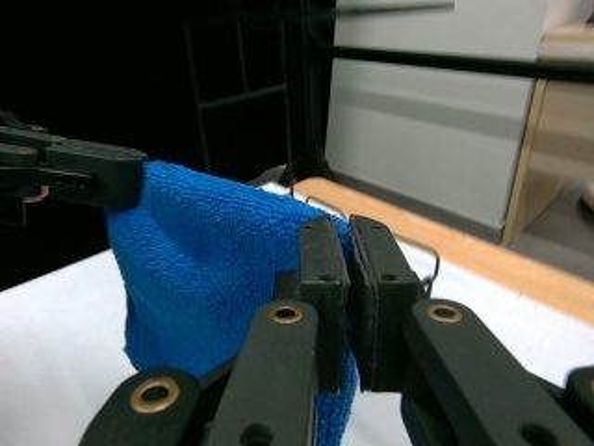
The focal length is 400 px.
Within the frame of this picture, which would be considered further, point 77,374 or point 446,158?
point 446,158

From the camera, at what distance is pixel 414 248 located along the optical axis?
1.588ft

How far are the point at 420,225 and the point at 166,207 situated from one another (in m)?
0.45

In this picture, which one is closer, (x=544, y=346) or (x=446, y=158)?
(x=544, y=346)

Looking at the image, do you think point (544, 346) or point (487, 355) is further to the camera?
point (544, 346)

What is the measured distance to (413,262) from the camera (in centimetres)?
45.8

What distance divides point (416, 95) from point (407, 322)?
62.45 inches

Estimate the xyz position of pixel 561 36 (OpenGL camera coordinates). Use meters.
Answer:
(0.751, 0.529, -1.122)

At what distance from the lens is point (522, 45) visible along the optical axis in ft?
3.88

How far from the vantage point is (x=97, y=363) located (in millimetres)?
365

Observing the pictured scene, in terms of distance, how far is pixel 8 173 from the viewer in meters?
0.17

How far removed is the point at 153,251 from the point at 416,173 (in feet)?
5.20

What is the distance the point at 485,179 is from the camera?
1.45 m

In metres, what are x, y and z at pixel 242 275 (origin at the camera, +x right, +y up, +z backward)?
(-0.019, -0.019, -0.143)

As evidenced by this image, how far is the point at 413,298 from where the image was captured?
0.08m

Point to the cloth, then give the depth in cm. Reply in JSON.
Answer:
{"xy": [206, 270], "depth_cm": 16.4}

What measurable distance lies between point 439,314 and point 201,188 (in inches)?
4.63

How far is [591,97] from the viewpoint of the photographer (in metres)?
1.15
